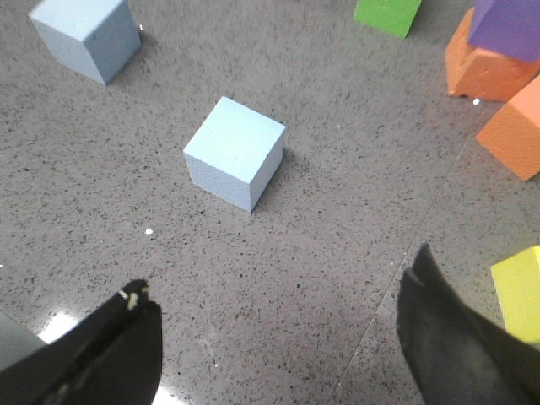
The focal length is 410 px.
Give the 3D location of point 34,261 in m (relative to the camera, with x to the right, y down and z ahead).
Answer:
(-0.188, 0.056, 0.338)

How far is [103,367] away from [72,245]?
0.291 meters

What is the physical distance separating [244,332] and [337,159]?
17.4cm

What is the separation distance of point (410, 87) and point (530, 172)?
136mm

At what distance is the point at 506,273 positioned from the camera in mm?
327

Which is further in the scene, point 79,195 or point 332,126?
point 332,126

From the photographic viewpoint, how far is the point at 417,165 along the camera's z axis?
38.7cm

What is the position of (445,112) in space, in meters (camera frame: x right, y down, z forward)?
(0.176, -0.079, 0.413)

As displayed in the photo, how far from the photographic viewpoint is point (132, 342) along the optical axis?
0.318ft

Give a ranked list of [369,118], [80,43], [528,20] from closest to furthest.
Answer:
[528,20], [80,43], [369,118]

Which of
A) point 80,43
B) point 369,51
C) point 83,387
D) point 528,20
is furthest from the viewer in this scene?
point 369,51

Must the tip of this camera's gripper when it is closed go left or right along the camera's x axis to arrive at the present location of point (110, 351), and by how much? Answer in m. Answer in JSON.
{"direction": "left", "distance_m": 0.035}

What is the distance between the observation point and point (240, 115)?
13.09 inches

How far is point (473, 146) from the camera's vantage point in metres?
0.398

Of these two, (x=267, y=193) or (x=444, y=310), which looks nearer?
(x=444, y=310)

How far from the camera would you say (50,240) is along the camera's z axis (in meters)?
0.346

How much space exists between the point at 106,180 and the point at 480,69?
0.352m

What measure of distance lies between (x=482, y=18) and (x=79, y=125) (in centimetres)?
36.6

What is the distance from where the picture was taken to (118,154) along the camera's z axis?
38.1 cm

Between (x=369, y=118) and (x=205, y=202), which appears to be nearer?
(x=205, y=202)

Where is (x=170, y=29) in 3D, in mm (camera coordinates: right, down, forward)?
(-102, -173, 444)

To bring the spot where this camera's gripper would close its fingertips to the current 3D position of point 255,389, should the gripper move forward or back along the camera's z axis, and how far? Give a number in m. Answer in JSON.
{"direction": "forward", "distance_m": 0.188}

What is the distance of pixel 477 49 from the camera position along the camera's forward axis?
0.368 meters

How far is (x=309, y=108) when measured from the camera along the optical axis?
0.410m

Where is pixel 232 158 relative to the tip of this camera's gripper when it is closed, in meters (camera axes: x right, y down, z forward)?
(-0.030, -0.058, 0.200)

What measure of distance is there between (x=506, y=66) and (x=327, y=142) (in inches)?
6.67

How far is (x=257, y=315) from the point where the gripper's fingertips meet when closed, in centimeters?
22.0
